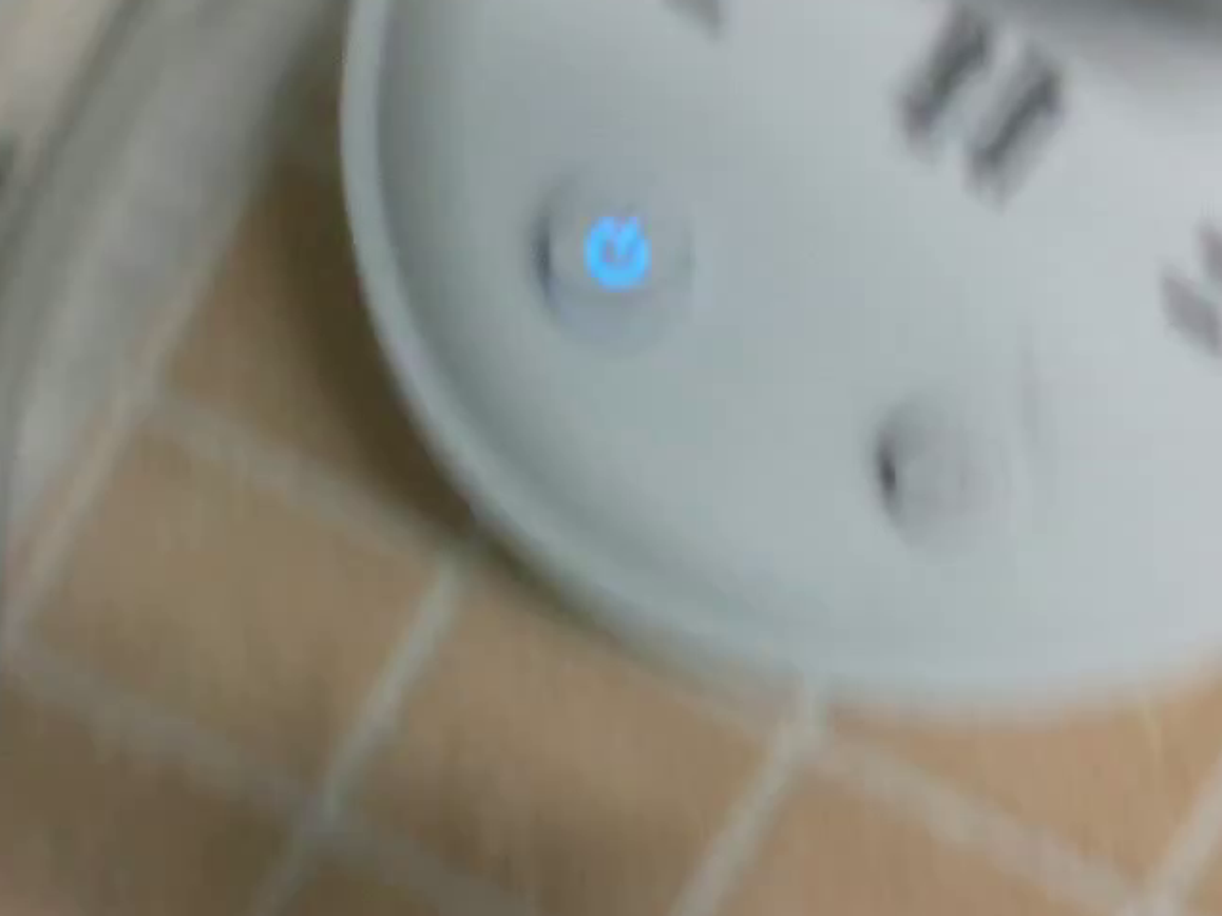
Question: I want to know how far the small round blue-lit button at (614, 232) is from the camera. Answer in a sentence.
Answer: The depth of the small round blue-lit button at (614, 232) is 7.3 in.

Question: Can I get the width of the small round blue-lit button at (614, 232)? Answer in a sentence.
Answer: The physical width of the small round blue-lit button at (614, 232) comes out to 0.6 in.

